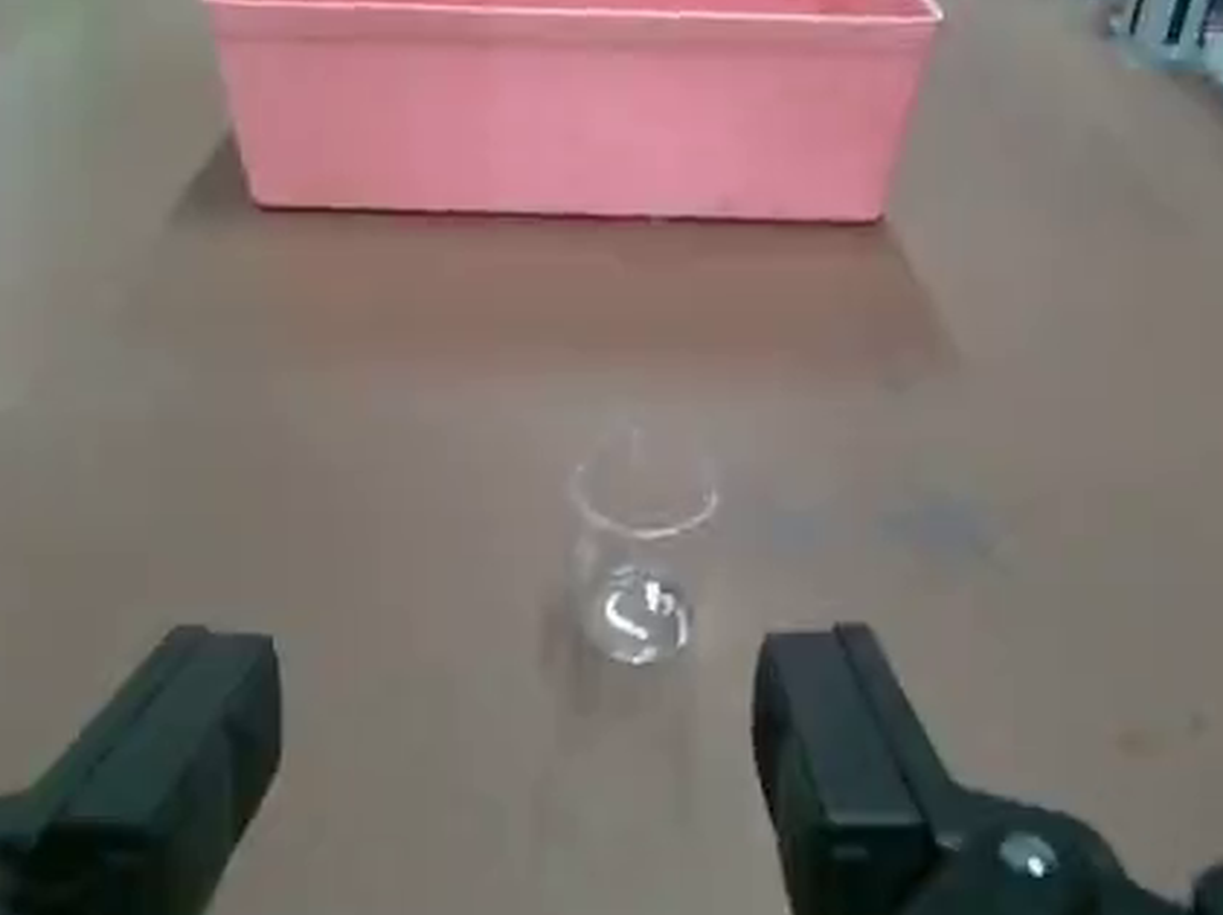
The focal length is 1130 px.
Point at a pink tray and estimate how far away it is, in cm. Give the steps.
Pixel: (434, 50)
Edges: (218, 44), (926, 62)
Apparent size = √((926 - 218)² + (62 - 44)²) = 708 px
Actual size ≈ 30.4 cm
Distance = focal length · actual size / apparent size = 1130 · 30.4 / 708 = 48.5 cm
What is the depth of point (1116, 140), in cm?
63.6
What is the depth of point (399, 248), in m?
0.501
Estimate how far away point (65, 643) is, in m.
0.304
